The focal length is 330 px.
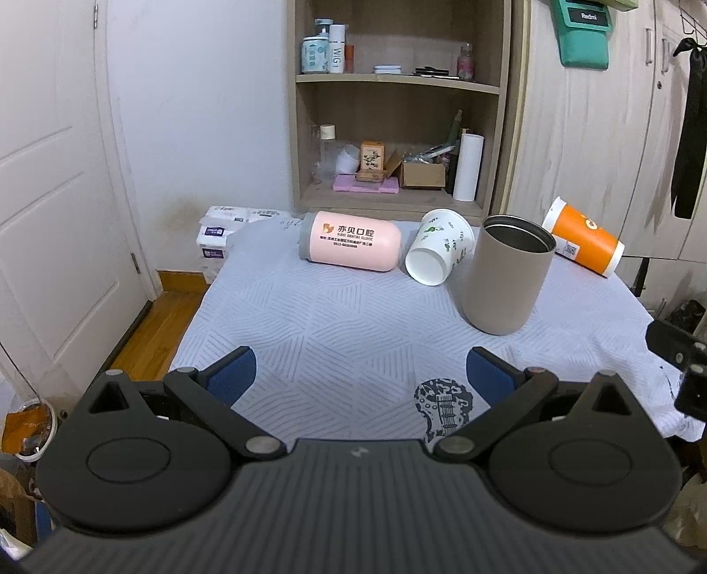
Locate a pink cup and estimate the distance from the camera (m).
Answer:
[351, 241], 0.372 m

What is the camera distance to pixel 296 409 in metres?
0.238

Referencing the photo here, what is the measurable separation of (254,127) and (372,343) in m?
1.019

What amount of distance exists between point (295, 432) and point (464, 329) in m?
0.195

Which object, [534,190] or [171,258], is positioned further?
[171,258]

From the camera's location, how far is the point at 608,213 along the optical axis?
675mm

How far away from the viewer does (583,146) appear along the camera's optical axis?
59.5 cm

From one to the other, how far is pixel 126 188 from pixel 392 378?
4.634 feet

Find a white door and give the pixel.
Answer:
(53, 199)

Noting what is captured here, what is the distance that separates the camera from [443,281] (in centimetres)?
37.2

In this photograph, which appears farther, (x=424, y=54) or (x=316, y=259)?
(x=424, y=54)

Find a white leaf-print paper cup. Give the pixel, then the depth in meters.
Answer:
(438, 254), 0.353 meters

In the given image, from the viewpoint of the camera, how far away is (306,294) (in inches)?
14.12

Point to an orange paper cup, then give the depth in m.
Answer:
(583, 241), 0.406 m

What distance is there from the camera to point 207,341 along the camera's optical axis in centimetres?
29.2

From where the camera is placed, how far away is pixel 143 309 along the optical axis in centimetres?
133.9

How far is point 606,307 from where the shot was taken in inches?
13.83

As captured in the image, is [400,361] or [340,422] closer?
[340,422]

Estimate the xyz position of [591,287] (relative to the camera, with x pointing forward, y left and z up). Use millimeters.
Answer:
(387, -337, -22)

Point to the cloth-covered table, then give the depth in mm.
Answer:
(336,327), 319 mm

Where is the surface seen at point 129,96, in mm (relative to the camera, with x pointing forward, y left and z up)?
(943, 918, 706)

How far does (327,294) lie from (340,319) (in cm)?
4.3

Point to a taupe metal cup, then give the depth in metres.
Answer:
[508, 274], 0.269 metres
